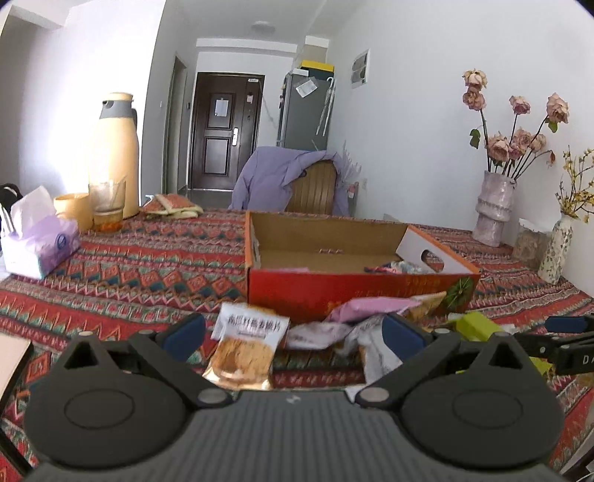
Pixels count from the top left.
Of the two, the red box at [356, 285] and the surface at [335, 146], the farther is the surface at [335, 146].
Of the two, the surface at [478, 320] and the surface at [416, 88], the farther is the surface at [416, 88].
Of the two, the surface at [261, 204] and the surface at [479, 337], the farther is the surface at [261, 204].
Of the two, the surface at [155, 33] and the surface at [190, 134], the farther is the surface at [190, 134].
The distance of the surface at [261, 204] from the red box at [356, 285] is about 1.1 meters.
The surface at [479, 337] lies at a distance from the surface at [190, 134] of about 4.9 meters.
